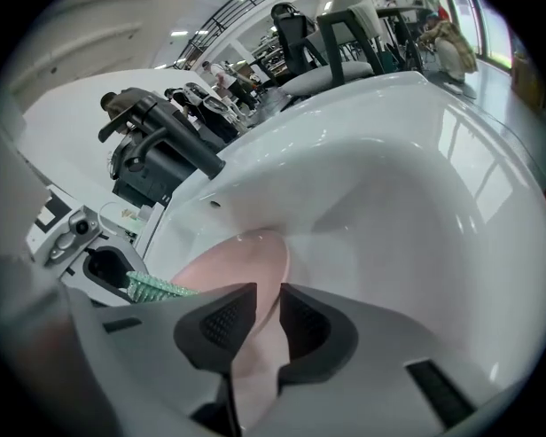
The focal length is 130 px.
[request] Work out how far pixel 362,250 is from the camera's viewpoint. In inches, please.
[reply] 5.3 in
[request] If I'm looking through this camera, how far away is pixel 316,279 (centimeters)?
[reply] 15.7 cm
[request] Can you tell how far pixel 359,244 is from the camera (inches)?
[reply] 5.4 in
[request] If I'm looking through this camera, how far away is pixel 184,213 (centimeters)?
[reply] 29.4 cm
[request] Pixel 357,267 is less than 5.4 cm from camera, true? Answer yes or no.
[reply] No
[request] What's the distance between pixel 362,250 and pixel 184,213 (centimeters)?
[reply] 36.0 cm
